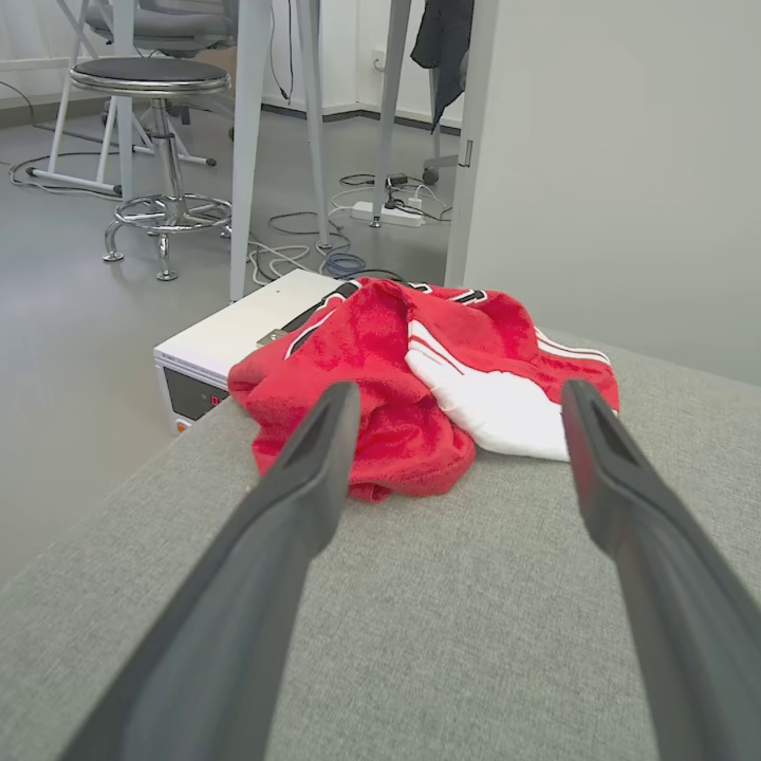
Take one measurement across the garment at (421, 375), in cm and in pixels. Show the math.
Actual size ≈ 12.8 cm
Edge pixels: (412, 285), (434, 492)
Size in the image = √((434 - 412)² + (492 - 285)²) = 208 px
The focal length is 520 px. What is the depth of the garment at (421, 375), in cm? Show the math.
Distance = focal length × actual size / size in the image = 520 × 12.8 / 208 = 32.0 cm
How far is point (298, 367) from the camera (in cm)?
29.2
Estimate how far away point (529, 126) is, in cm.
62.8
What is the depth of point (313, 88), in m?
1.293
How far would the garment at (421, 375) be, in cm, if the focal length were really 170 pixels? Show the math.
Distance = focal length × actual size / size in the image = 170 × 12.8 / 208 = 10.5 cm
